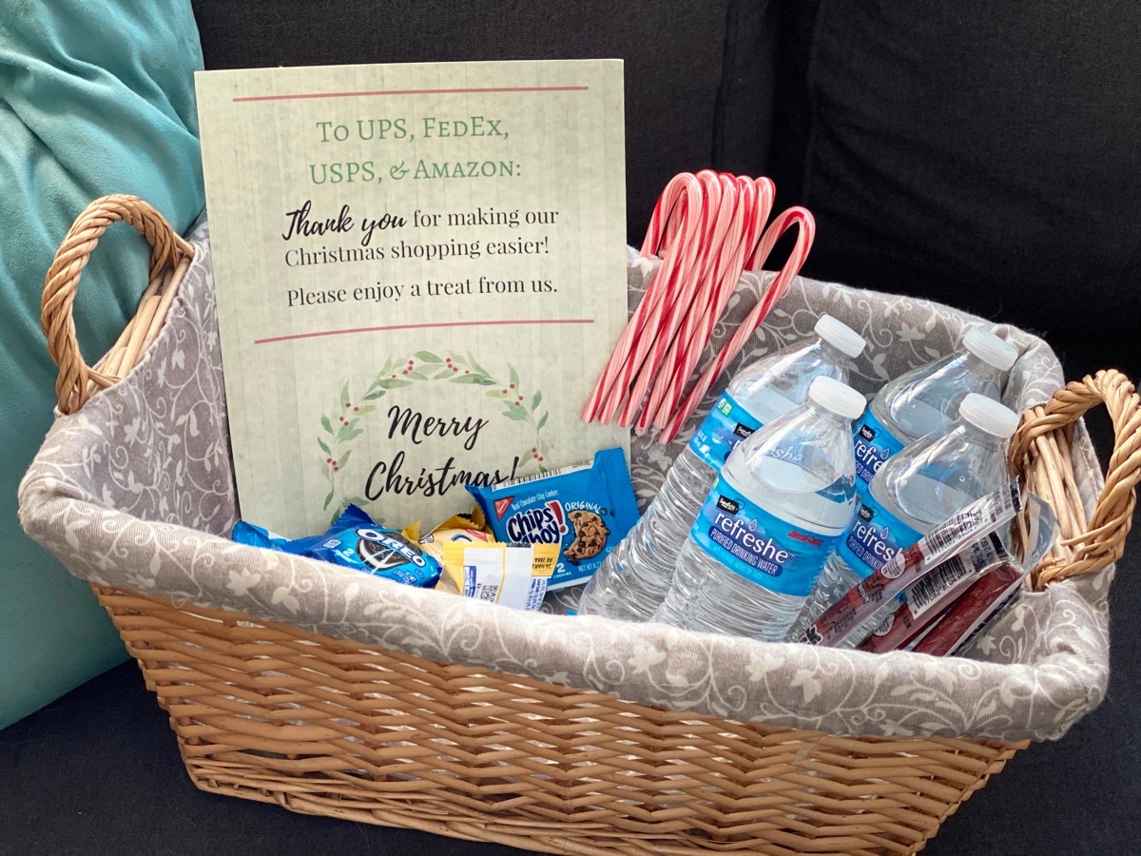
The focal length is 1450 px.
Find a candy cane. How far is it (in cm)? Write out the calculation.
Position in the image: (717, 301)
Opposite edges: (655, 424), (769, 181)
Apparent span = sqrt((769 - 655)**2 + (424 - 181)**2) = 268 px
Real span ~ 13.3 cm
Depth = focal length * real span / apparent span = 1450 * 13.3 / 268 = 72.0 cm
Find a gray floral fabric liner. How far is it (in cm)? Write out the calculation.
Position in the image: (179, 547)
Opposite edges: (28, 475), (1106, 627)
Apparent span = sqrt((1106 - 28)**2 + (627 - 475)**2) = 1089 px
Real span ~ 40.8 cm
Depth = focal length * real span / apparent span = 1450 * 40.8 / 1089 = 54.3 cm
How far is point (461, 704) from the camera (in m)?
0.567
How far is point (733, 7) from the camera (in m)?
0.839
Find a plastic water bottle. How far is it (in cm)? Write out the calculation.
Position in the image: (704, 461)
Opposite edges: (592, 614), (832, 318)
Apparent span = sqrt((832 - 592)**2 + (614 - 318)**2) = 381 px
Real span ~ 18.6 cm
Depth = focal length * real span / apparent span = 1450 * 18.6 / 381 = 70.8 cm
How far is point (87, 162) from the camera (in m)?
0.663
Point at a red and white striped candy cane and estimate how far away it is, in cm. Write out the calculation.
Position in the image: (686, 286)
Opposite edges: (623, 426), (730, 177)
Apparent span = sqrt((730 - 623)**2 + (426 - 177)**2) = 271 px
Real span ~ 13.3 cm
Depth = focal length * real span / apparent span = 1450 * 13.3 / 271 = 71.2 cm
